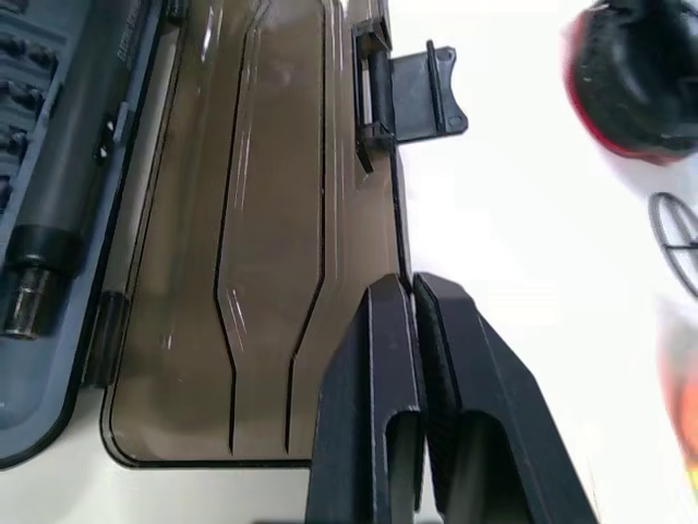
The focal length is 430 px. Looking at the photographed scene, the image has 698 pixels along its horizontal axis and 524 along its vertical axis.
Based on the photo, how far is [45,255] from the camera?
11.7cm

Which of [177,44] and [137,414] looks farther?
[177,44]

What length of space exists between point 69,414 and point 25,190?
65 mm

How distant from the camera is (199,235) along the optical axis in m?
0.138

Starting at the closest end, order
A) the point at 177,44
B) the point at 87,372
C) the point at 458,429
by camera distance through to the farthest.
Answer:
the point at 458,429 < the point at 87,372 < the point at 177,44

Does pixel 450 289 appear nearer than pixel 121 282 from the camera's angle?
Yes

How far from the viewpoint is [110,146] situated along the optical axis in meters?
0.142

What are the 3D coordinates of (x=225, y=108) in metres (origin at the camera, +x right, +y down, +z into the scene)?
(-0.043, -0.056, 0.157)

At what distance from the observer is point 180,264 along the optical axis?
135 millimetres

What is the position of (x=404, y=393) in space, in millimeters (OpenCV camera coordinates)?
(9, 19, 62)

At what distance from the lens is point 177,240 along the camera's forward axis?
139 millimetres

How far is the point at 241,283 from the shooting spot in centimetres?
12.8

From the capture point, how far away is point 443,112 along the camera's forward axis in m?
0.121

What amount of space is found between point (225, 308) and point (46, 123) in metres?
0.081

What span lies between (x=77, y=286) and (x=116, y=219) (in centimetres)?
2.5

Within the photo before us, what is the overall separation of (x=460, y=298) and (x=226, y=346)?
7.2 centimetres

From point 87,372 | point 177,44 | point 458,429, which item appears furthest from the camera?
point 177,44

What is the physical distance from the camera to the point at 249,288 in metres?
0.127

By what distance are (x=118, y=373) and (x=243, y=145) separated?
0.270 ft

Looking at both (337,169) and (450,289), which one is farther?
(337,169)

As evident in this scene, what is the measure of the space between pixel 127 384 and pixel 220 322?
0.032 meters

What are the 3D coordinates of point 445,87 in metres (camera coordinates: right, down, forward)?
(0.030, -0.050, 0.124)

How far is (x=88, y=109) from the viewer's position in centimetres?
13.9
